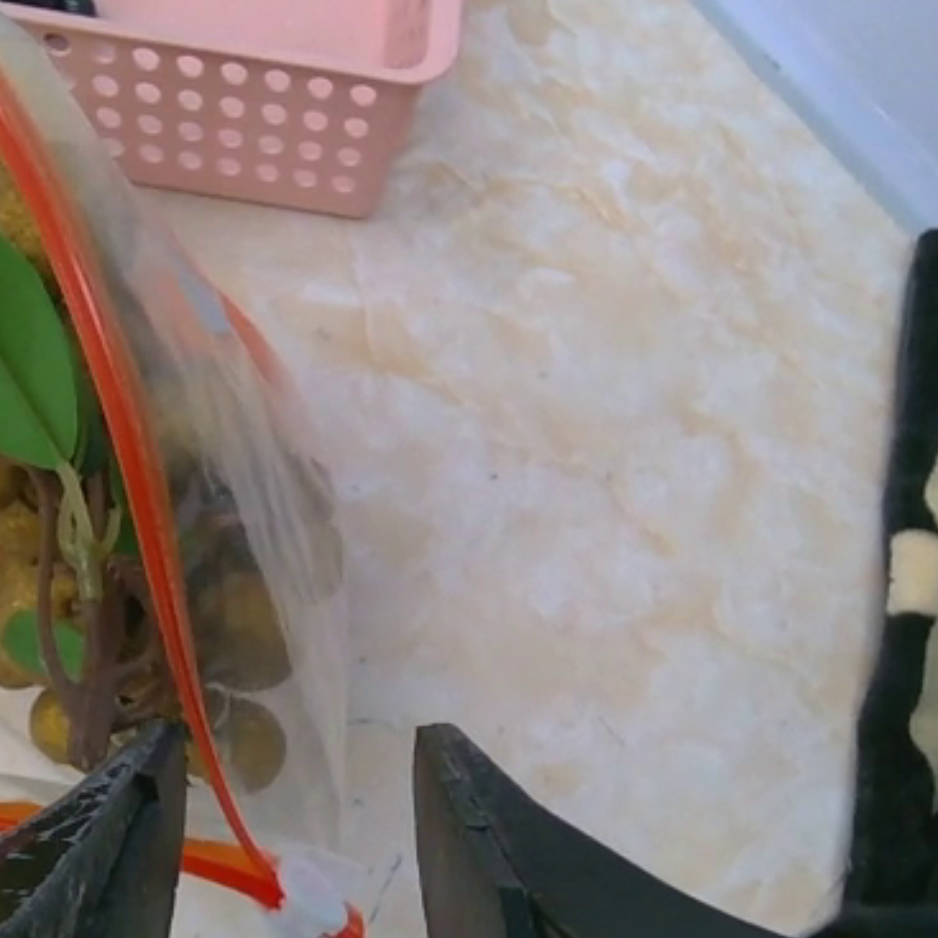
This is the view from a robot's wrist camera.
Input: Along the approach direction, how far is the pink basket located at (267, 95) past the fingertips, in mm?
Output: 278 mm
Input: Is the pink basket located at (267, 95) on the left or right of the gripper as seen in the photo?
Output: left
